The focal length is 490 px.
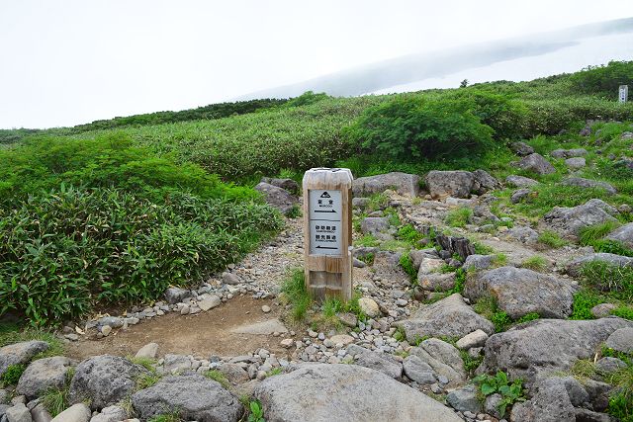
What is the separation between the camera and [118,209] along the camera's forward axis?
269 inches

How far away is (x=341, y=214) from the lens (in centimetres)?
543

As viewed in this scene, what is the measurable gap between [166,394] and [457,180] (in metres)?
8.71

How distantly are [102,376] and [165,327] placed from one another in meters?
1.53

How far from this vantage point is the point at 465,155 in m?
12.3

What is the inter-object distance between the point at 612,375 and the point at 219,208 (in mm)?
6071

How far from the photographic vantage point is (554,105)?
18312mm

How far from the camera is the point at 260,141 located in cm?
1365

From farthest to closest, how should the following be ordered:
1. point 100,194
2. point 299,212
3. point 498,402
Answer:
point 299,212
point 100,194
point 498,402

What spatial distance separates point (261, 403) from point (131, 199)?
177 inches

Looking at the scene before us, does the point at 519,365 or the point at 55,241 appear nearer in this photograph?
the point at 519,365

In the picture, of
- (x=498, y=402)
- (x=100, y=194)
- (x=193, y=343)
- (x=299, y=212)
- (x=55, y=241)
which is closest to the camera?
(x=498, y=402)

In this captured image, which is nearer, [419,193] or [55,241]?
[55,241]

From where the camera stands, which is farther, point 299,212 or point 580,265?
point 299,212

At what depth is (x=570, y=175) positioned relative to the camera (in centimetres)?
1217

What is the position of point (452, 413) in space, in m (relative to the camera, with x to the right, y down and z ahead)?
(1.03, 1.54, 3.69)

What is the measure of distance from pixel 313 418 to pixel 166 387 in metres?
1.24

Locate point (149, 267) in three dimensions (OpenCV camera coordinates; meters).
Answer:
(-2.10, 0.71, 6.14)

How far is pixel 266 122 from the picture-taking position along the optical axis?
1847 centimetres

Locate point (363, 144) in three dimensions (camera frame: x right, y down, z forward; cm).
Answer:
(119, -168, 1237)

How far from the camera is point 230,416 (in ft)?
12.0

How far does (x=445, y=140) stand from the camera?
11836mm

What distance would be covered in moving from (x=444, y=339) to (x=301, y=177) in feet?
27.3
